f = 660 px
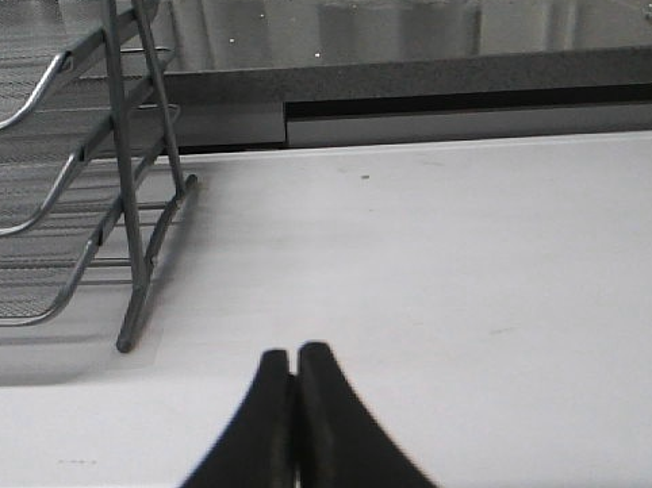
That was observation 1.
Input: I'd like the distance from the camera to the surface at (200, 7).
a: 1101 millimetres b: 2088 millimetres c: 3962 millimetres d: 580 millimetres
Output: a
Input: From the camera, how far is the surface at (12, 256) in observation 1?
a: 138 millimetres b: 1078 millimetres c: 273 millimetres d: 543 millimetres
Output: d
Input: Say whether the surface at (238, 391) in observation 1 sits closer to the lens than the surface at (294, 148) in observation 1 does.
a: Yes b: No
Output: a
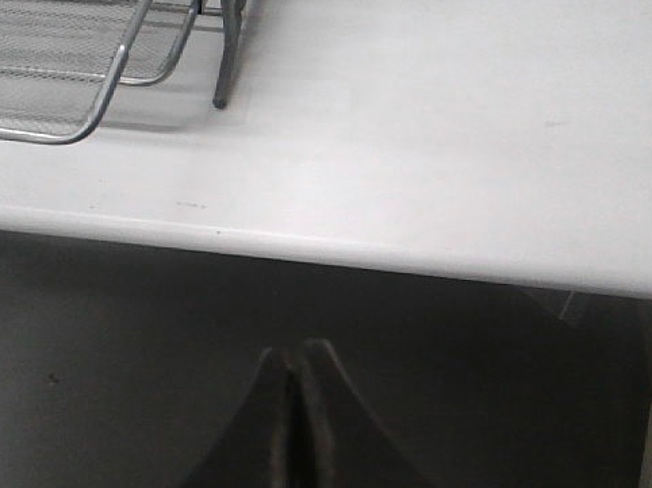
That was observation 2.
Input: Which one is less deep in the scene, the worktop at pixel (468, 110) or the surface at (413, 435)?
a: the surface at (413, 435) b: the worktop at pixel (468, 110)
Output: b
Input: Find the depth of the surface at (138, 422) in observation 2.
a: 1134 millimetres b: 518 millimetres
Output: a
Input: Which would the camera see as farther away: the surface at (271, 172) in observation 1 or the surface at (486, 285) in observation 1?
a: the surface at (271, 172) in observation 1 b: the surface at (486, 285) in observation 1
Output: a
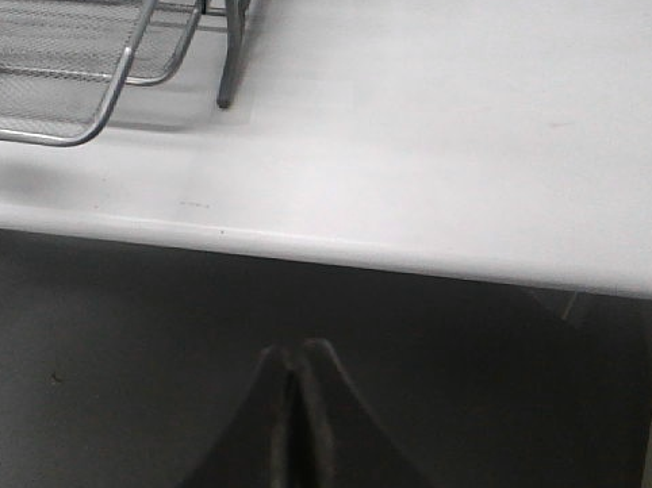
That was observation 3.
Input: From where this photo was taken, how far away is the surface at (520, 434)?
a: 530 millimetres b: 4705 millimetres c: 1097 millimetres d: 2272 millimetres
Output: c
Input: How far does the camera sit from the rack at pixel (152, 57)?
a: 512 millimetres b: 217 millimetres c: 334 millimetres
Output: a
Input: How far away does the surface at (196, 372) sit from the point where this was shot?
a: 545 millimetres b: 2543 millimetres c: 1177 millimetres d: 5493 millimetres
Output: c
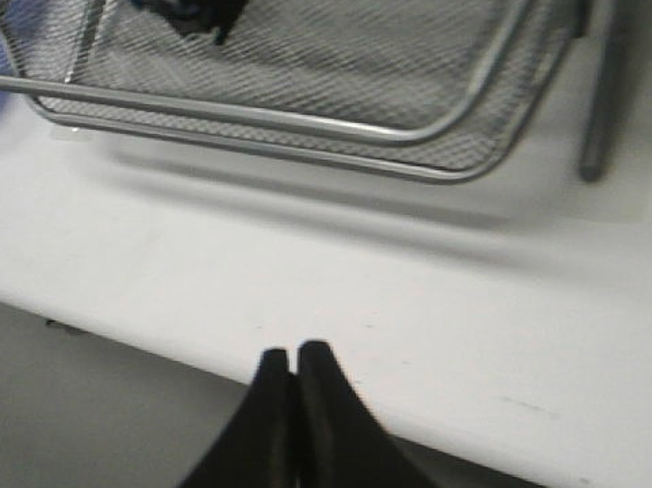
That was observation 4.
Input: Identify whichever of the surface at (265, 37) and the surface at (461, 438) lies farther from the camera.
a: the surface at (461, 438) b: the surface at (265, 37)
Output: b
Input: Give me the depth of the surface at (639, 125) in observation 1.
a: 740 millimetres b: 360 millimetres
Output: a
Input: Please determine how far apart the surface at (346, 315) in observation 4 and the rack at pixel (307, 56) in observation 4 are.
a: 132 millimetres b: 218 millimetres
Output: a
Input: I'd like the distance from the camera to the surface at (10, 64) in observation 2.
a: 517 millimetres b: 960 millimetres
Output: a
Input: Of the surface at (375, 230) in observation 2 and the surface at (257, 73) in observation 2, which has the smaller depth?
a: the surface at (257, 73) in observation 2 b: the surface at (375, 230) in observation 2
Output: b
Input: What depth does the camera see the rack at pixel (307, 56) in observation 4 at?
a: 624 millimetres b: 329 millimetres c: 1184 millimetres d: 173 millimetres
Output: b
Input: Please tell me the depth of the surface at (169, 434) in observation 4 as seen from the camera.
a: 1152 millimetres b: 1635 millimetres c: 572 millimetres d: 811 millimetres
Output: a
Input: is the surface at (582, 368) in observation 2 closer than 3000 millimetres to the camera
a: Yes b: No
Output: a
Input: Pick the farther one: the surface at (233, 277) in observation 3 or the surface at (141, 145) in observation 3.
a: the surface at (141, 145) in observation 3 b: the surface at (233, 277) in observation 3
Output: b
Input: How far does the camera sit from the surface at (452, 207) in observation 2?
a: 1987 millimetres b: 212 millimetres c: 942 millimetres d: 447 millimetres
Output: d
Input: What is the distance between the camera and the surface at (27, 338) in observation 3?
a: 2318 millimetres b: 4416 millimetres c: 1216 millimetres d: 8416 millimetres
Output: c
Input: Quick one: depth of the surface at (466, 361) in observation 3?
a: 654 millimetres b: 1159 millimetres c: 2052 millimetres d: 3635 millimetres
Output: b
